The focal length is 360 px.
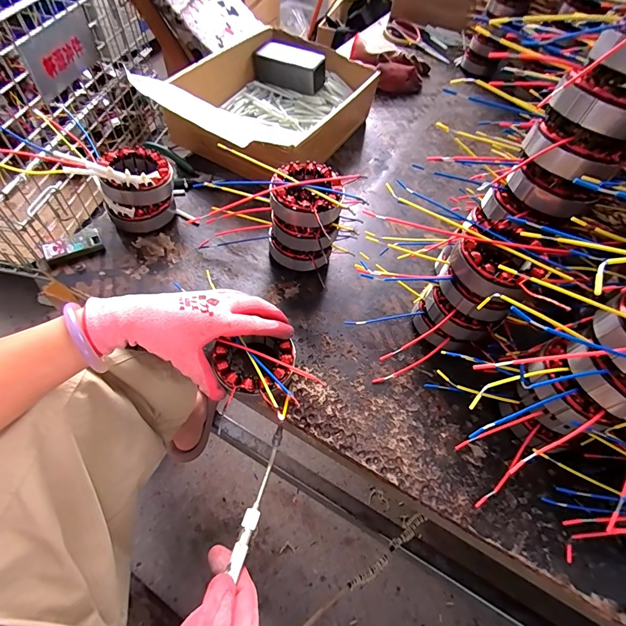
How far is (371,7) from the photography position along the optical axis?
1.099 m

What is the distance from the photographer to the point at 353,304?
0.475 meters

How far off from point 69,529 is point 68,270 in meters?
0.292

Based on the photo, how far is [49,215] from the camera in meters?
1.047

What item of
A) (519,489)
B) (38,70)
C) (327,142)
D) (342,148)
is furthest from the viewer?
(38,70)

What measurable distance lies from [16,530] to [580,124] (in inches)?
24.11

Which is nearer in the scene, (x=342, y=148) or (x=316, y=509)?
(x=342, y=148)

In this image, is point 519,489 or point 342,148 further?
point 342,148

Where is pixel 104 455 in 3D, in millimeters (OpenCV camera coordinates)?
(-238, 162, 408)

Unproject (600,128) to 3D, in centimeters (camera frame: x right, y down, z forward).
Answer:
(24.5, -15.7, 30.5)

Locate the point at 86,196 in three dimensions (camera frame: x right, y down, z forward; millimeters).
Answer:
(-674, -349, 1067)

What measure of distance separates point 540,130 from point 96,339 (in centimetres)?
45.5

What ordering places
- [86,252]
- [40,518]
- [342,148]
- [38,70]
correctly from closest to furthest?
[40,518], [86,252], [342,148], [38,70]

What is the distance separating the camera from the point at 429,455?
37.9 cm

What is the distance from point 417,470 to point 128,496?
352 millimetres

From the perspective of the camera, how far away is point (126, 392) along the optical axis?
0.457 metres

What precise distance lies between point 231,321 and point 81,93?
123.5 cm

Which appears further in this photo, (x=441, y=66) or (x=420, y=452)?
(x=441, y=66)

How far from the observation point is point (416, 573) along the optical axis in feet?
2.526

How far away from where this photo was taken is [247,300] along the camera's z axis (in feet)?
1.229

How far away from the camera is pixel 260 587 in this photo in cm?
74.0

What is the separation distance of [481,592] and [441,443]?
46.8 cm

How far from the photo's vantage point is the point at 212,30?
1.053 meters
